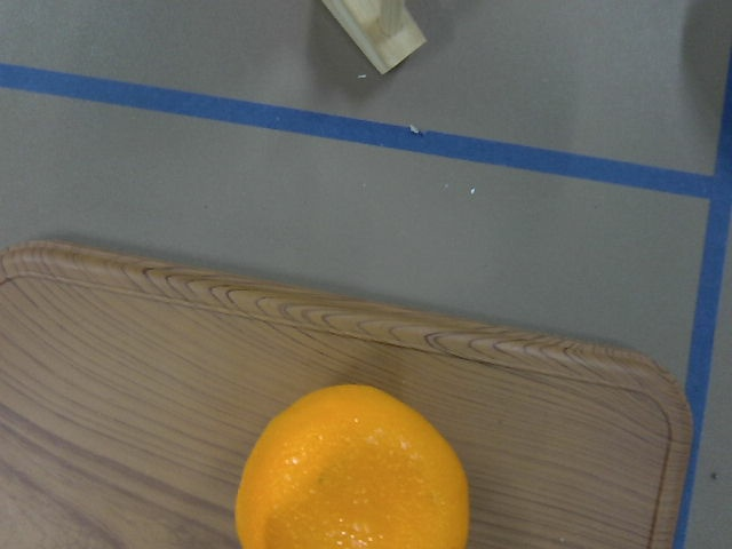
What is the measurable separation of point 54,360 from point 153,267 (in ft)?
0.172

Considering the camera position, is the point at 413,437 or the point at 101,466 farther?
the point at 101,466

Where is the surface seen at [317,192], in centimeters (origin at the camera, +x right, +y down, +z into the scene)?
(-2.1, -3.6, 22.5)

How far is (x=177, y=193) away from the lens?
224mm

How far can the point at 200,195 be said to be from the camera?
224mm

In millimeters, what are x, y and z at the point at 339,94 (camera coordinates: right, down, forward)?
(-11, -77, 225)

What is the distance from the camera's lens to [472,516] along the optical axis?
0.212 m

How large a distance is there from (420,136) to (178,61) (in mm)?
107

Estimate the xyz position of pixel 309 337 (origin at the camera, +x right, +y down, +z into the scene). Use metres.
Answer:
(-0.022, 0.024, 0.210)

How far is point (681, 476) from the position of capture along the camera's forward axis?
0.713 ft

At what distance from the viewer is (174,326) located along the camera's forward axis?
8.22 inches

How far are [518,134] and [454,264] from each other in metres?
0.062

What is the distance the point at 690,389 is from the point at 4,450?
0.930ft

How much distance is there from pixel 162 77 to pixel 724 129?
24.2 cm

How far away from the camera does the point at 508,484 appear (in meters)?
0.213

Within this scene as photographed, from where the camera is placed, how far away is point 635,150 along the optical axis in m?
0.228

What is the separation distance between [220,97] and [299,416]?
0.138 metres

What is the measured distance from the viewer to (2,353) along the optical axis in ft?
0.681

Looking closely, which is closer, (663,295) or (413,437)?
(413,437)

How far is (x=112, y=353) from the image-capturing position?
20.8 centimetres

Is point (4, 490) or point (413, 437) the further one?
point (4, 490)
